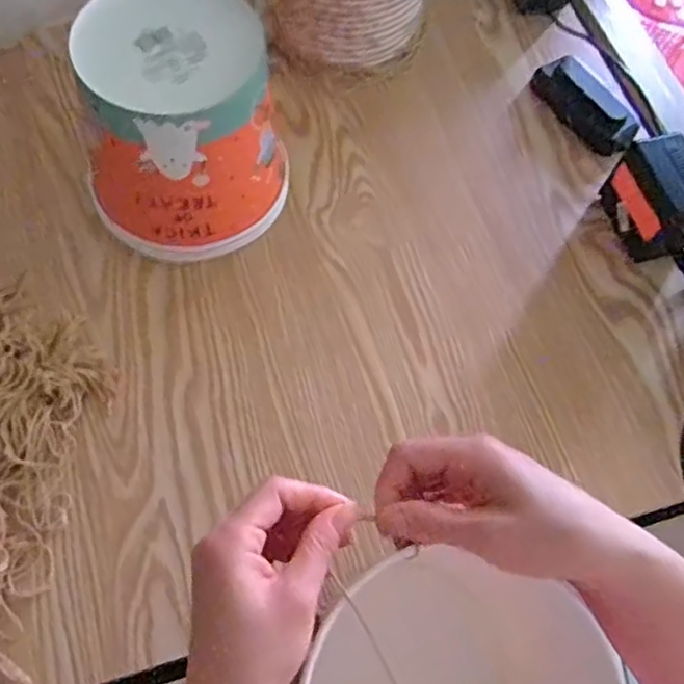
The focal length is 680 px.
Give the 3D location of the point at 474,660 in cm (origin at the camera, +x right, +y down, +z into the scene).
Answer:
(8.8, 21.2, 44.8)

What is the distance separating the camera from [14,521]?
0.443 meters

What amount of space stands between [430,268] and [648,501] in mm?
245

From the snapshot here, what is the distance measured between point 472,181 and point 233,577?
0.433m

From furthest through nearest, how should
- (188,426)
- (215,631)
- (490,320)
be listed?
1. (490,320)
2. (188,426)
3. (215,631)

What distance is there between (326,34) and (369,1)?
47 millimetres

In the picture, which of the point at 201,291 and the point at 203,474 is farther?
the point at 201,291

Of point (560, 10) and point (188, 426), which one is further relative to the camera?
point (560, 10)

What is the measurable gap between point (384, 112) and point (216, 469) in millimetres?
362

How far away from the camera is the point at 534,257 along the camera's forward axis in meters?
0.587

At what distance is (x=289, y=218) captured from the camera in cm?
57.6

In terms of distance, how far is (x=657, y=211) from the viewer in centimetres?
55.6

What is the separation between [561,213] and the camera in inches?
23.94

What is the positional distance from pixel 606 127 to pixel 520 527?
17.67 inches

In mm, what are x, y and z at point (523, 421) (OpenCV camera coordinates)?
(138, 61, 522)

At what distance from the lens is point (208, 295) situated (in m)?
0.539

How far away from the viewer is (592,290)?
57.6 centimetres

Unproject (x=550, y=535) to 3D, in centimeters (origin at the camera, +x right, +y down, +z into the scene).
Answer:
(9.8, 9.1, 32.1)

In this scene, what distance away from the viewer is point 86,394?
0.488m

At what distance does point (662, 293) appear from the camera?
0.580 meters

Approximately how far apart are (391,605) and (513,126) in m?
0.444

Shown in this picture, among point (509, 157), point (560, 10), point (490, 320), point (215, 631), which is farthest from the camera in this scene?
point (560, 10)
